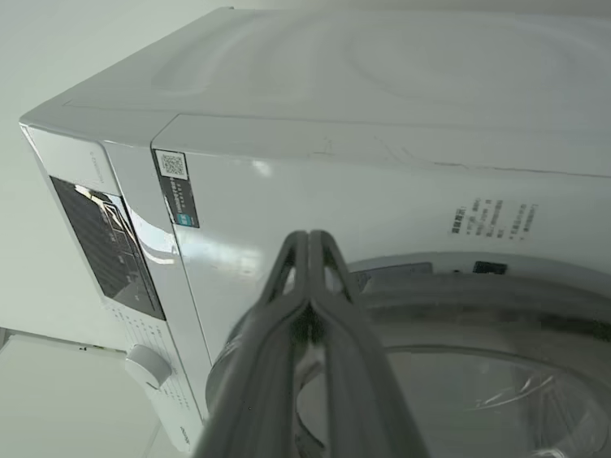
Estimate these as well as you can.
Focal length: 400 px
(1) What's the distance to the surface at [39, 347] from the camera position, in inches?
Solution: I'd say 64.2 in.
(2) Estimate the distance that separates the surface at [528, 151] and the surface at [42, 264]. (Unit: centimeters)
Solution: roughly 151.7 cm
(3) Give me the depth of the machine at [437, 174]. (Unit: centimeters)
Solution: 23.7 cm.
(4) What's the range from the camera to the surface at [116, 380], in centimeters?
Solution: The camera is 151.1 cm from the surface at [116, 380].
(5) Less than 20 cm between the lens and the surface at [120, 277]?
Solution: nope
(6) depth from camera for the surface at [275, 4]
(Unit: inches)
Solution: Around 29.0 in.
